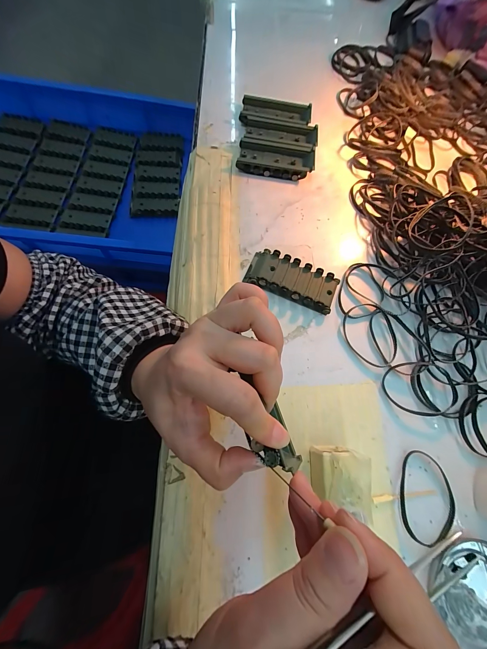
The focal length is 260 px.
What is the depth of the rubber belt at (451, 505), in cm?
22.0
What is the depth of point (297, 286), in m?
0.270
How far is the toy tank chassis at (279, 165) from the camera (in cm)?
33.9
